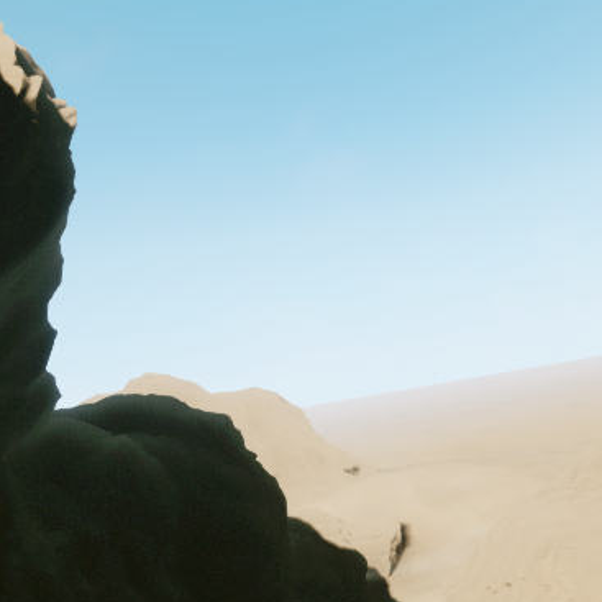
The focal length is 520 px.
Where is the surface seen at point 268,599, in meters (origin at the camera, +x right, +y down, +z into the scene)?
(-1.62, 18.16, 34.04)

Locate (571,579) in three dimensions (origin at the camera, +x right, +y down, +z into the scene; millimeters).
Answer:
(23221, 23497, 43383)

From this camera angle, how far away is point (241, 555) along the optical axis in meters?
35.0

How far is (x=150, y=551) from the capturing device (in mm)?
29463

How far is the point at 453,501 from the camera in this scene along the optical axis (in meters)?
79.3

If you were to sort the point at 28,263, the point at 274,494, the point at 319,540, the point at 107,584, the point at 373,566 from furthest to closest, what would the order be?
1. the point at 373,566
2. the point at 319,540
3. the point at 274,494
4. the point at 107,584
5. the point at 28,263

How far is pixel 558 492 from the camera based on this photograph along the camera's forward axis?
50667 mm

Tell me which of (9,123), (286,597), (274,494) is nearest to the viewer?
(9,123)

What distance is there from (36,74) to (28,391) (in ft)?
45.2

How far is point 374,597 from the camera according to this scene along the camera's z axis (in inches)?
2417

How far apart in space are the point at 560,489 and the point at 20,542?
47004 mm

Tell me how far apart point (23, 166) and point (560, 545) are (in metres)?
48.7

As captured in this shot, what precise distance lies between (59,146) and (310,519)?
47539 millimetres

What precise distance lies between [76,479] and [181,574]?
8.88 meters

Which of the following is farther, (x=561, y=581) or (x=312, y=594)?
(x=312, y=594)

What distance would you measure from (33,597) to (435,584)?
49.2 meters

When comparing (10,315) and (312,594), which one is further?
(312,594)

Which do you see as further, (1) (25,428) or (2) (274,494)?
(2) (274,494)

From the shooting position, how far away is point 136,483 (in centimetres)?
3189

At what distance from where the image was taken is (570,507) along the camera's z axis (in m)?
48.1

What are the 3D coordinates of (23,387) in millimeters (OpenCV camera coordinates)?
(-11703, 3630, 24894)

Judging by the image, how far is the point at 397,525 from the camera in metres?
69.7

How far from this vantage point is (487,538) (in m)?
53.1
